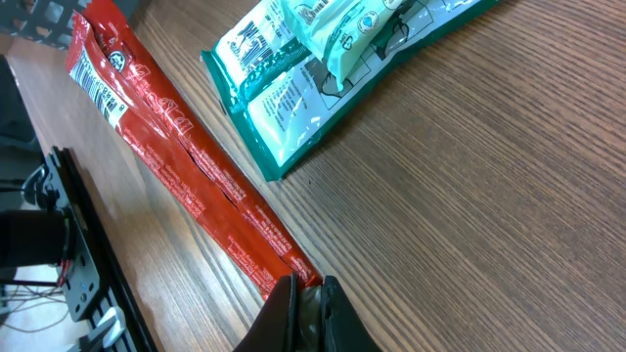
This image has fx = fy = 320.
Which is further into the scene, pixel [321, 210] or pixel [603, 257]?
pixel [321, 210]
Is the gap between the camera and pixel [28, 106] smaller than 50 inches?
yes
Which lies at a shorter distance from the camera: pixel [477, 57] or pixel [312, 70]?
pixel [477, 57]
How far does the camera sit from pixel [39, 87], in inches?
21 inches
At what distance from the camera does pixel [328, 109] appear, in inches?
9 inches
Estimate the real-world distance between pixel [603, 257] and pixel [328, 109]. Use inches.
7 inches
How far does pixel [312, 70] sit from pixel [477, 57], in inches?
4 inches
